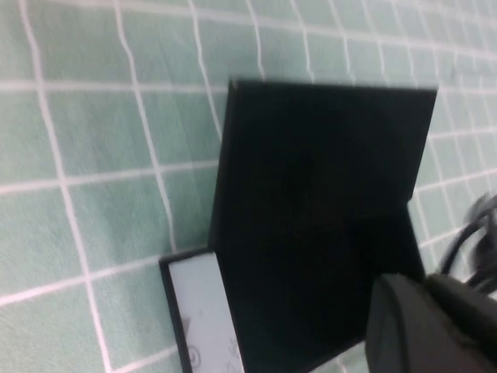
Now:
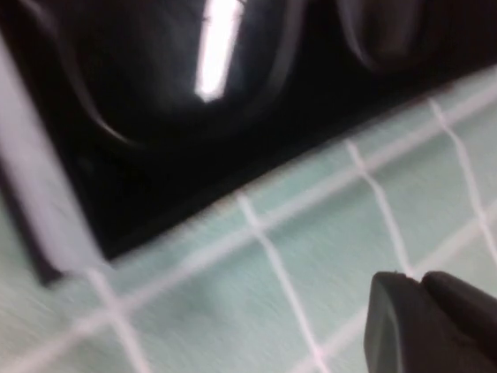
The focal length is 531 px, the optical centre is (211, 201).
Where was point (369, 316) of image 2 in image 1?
on the gripper
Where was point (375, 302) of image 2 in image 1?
on the gripper
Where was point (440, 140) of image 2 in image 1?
hidden
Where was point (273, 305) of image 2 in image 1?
out of view
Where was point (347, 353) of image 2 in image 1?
out of view
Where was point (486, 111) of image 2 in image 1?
hidden
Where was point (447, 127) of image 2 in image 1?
hidden
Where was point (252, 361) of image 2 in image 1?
out of view
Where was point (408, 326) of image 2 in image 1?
on the gripper
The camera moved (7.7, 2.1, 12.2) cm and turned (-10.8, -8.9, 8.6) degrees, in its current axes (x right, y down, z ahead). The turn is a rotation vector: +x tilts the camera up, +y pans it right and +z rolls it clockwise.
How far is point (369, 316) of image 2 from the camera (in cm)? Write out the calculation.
Match in image 1: it moves with the camera, so can't triangulate
Estimated depth ≈ 11.6 cm
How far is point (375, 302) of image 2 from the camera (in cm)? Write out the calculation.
Match in image 1: it moves with the camera, so can't triangulate
Estimated depth ≈ 11.0 cm
